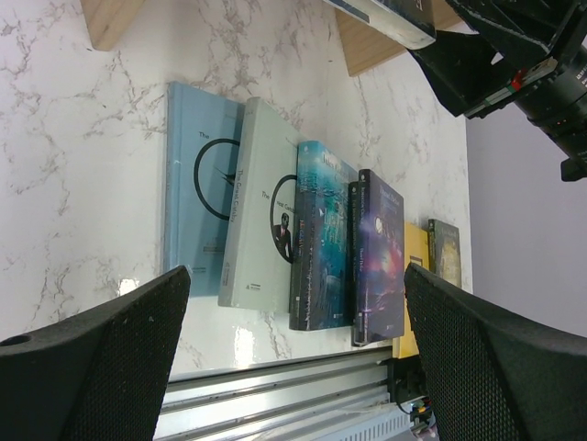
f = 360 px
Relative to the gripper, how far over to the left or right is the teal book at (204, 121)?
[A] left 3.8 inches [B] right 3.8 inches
A
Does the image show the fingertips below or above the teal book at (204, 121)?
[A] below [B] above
A
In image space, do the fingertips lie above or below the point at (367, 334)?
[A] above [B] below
A
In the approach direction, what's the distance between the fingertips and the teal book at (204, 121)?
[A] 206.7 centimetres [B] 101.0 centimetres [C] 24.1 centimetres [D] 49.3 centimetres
C
